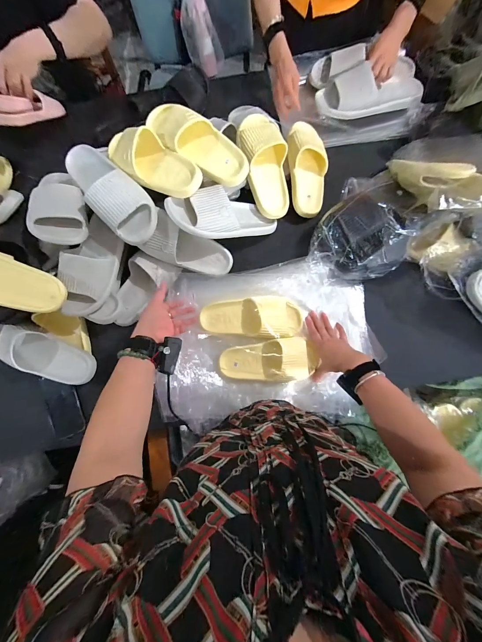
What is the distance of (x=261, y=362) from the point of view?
23.49 inches

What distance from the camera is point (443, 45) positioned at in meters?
0.705

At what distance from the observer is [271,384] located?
59.6 cm

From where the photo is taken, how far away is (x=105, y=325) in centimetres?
64.7

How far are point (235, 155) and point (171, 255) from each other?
271 mm

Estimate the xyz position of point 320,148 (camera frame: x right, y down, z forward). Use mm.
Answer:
(211, -456, 675)

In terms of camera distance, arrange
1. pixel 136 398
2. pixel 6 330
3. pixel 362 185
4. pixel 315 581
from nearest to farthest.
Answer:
pixel 315 581 < pixel 136 398 < pixel 6 330 < pixel 362 185

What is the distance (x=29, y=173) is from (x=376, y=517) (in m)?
1.149

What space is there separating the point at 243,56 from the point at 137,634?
173.7 centimetres

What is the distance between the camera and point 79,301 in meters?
0.575

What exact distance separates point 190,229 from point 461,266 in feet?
1.910

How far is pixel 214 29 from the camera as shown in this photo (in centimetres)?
107.3

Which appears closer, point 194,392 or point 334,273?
point 194,392

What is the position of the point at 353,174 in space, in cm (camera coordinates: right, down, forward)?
(32.8, -42.8, 74.5)

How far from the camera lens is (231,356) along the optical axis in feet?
1.953

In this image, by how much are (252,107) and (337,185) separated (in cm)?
32.5

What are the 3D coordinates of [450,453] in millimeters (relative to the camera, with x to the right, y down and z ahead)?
(294, 186, 358)

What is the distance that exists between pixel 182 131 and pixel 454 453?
76.6cm

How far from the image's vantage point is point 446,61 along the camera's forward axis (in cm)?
71.0

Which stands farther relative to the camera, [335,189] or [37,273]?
[335,189]

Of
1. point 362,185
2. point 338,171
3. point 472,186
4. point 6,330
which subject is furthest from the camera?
point 338,171

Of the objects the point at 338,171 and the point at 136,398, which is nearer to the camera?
the point at 136,398

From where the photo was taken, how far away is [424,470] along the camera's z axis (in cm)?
36.7
